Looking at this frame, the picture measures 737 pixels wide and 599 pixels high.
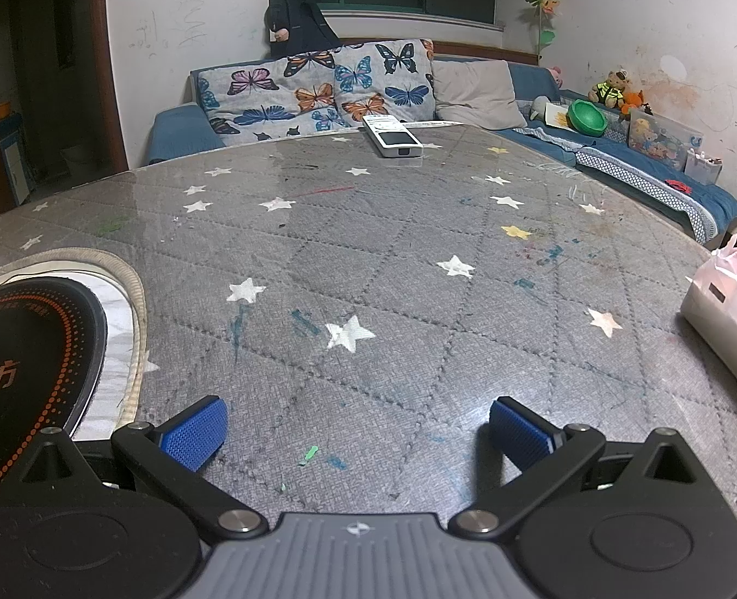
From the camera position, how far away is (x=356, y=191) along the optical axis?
34.0 centimetres

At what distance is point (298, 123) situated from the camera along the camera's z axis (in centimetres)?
159.5

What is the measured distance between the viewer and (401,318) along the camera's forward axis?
20.4 cm

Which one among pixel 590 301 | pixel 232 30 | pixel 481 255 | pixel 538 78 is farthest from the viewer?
pixel 538 78

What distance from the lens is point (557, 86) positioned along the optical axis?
7.801 ft

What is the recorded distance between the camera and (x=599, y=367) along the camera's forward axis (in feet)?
0.576

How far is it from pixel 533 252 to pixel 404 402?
15.8 centimetres

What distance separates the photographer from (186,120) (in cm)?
121.8

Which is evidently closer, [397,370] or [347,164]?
[397,370]

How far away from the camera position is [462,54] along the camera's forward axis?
222.4cm

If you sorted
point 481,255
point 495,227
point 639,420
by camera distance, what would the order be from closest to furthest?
point 639,420, point 481,255, point 495,227

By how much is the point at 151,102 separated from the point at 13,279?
5.760ft

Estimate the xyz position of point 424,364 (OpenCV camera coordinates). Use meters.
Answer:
(0.025, 0.029, 0.179)

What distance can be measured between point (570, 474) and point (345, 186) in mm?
317

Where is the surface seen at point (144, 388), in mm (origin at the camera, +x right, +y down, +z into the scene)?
(-101, 40, 162)

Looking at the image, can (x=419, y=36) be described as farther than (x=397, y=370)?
Yes

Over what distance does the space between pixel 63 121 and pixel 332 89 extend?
2928 mm

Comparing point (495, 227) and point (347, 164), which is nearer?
point (495, 227)

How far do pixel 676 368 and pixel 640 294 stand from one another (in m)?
0.068

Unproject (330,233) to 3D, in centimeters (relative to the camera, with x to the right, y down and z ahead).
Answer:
(-2.6, -4.5, 27.6)

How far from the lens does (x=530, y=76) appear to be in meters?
2.269

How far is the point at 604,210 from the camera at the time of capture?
13.18 inches

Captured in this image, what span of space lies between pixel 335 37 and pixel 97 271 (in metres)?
1.942
